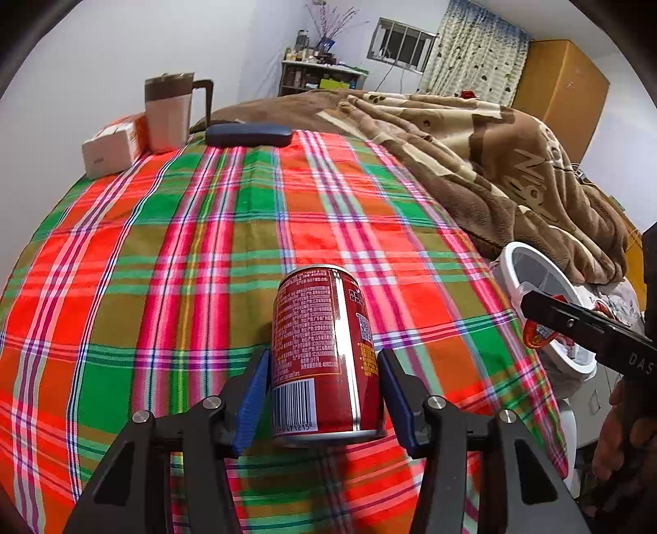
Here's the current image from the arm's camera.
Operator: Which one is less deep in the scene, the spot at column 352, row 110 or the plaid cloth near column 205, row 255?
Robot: plaid cloth near column 205, row 255
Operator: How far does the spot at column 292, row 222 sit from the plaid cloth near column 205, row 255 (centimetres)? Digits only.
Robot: 8.8
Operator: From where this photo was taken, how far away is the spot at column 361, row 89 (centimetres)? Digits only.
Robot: 185.5
